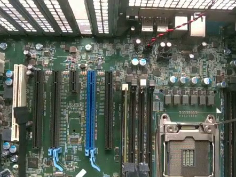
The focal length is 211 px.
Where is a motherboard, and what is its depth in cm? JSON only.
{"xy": [85, 50], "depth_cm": 25.3}
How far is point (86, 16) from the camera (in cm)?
20.3
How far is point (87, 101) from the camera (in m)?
0.241
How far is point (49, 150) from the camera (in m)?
0.234
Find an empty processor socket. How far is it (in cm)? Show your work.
Location: (189, 154)
Endpoints: (163, 150), (219, 150)
Span in pixels = 219 - 163 = 56 px
Physical span: about 6.8 cm
Distance = focal length * physical span / span in pixels = 211 * 6.8 / 56 = 25.6 cm
